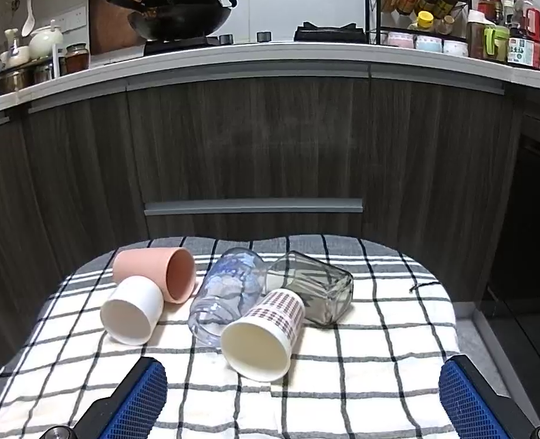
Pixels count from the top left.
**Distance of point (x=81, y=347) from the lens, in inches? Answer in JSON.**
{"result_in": 15.4}

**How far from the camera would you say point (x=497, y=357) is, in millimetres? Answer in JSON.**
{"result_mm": 841}

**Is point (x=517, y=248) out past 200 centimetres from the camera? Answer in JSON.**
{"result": false}

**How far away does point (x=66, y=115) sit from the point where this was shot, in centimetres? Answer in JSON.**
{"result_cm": 86.5}

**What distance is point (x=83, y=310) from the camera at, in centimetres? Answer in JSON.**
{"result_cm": 46.2}

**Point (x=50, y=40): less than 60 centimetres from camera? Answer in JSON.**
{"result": false}

